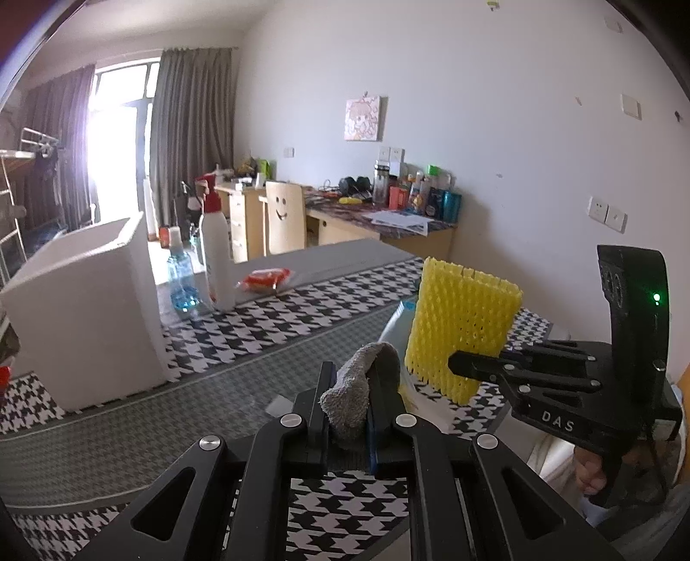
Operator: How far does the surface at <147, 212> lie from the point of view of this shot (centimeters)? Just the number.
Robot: 269.8
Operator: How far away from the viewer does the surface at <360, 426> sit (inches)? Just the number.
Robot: 3.3
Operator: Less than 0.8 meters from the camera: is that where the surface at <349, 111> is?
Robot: nope
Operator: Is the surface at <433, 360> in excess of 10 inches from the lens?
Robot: nope
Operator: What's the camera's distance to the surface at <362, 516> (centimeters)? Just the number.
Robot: 15.0
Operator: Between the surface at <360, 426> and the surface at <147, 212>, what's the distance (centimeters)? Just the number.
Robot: 395.3
